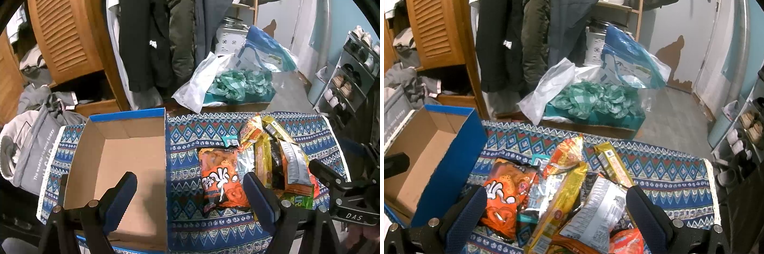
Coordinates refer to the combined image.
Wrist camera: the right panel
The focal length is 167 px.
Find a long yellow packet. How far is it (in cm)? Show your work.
Pixel: (559, 206)
Edges: (547, 208), (566, 218)
Span in the image = √((566 − 547)² + (218 − 208)²) = 21 px
Real span ≈ 3.6 cm
Distance = focal length × real span / span in the image = 167 × 3.6 / 21 = 28.6 cm
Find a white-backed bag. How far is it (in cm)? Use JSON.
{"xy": [596, 211], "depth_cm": 22.1}
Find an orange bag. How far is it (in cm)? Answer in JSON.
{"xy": [505, 198], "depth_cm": 27.7}
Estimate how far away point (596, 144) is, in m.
0.411
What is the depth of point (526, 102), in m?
0.614
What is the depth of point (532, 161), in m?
0.374
